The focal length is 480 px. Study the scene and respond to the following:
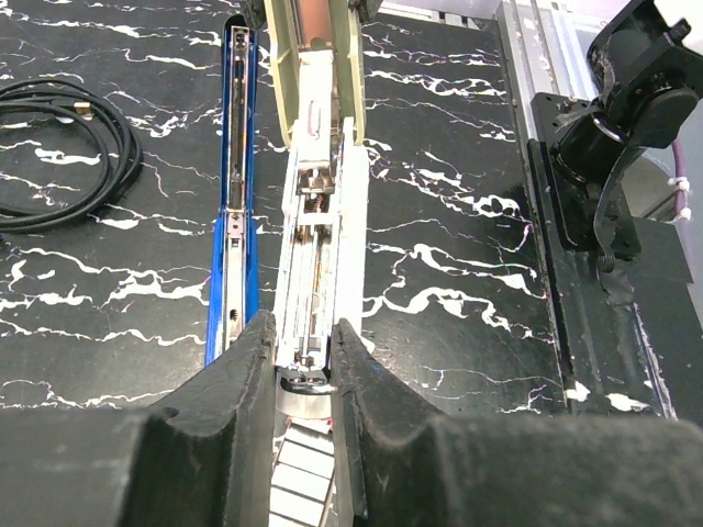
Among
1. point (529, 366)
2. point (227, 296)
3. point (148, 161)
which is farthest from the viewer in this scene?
point (148, 161)

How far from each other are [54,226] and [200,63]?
224 mm

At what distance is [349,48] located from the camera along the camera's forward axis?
144 mm

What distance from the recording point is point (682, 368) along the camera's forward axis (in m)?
0.383

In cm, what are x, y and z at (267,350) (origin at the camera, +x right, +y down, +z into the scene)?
(-2.0, 2.1, 11.1)

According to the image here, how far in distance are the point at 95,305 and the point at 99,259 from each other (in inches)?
1.47

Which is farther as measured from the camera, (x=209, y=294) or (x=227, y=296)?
(x=209, y=294)

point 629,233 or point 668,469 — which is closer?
point 668,469

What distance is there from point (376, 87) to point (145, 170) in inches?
9.73

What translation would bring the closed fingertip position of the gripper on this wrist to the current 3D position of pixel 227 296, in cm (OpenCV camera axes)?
(-6.6, 0.3, 15.9)

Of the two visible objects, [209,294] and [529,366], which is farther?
[529,366]

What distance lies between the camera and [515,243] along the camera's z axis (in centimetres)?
41.7

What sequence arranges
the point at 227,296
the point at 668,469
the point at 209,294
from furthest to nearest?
the point at 209,294, the point at 227,296, the point at 668,469

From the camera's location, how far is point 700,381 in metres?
0.380

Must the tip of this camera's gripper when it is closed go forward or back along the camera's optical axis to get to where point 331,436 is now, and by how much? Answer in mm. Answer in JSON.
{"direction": "forward", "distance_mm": 144}

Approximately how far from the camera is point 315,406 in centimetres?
12.7

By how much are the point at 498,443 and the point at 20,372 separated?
335 millimetres

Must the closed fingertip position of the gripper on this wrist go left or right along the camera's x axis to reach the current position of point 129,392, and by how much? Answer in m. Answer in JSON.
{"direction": "left", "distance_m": 0.126}

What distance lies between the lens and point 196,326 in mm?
320

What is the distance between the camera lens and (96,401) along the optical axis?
28.2 centimetres

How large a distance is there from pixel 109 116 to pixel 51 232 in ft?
0.393

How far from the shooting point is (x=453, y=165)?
17.86 inches

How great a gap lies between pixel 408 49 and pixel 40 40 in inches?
14.89

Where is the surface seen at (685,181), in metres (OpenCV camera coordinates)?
(0.327, -0.080, 0.493)

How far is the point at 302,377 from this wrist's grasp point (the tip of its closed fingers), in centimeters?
2.3

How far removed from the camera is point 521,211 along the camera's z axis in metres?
0.438

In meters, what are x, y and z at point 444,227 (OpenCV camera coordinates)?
(0.077, -0.030, 0.411)
